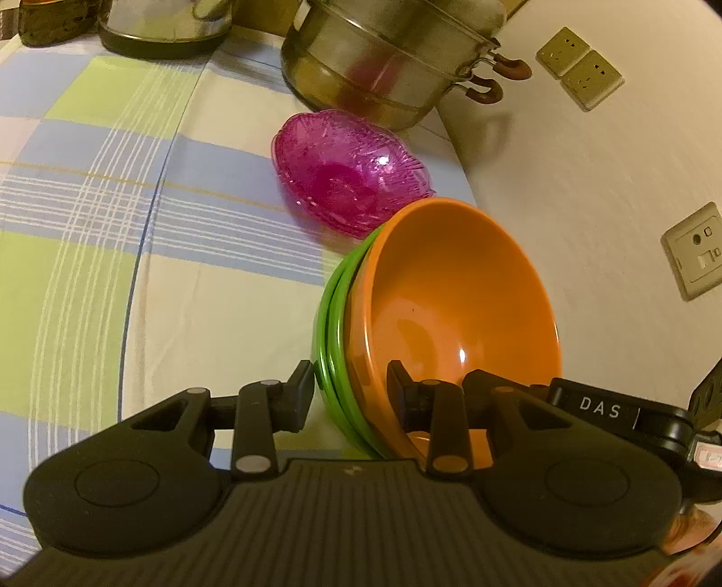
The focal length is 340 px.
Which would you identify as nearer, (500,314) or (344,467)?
(344,467)

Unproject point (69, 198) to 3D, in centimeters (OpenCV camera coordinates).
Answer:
(-26.2, -8.2, 22.1)

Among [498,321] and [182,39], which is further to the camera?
[182,39]

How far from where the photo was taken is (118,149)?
26.6cm

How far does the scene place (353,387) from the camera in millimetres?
133

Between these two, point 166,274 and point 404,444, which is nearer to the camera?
point 404,444

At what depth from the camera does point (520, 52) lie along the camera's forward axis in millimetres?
463

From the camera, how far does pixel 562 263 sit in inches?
15.91

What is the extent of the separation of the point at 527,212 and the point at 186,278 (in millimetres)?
472

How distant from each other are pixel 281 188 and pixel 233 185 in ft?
0.174

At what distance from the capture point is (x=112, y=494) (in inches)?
1.63

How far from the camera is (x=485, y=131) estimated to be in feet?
1.792

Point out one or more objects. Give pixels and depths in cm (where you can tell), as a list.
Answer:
- wall (586, 180): 37.1 cm
- steel steamer pot (388, 59): 34.7 cm
- orange bowl (455, 307): 22.0 cm
- pink glass bowl (347, 171)
- checked tablecloth (113, 253): 23.0 cm

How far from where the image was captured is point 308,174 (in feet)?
1.161

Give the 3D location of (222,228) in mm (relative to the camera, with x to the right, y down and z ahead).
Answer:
(-120, -54, 293)

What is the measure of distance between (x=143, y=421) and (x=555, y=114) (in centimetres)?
59.6

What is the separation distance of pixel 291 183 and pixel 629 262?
0.405 m

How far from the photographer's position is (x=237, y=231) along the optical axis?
0.299m
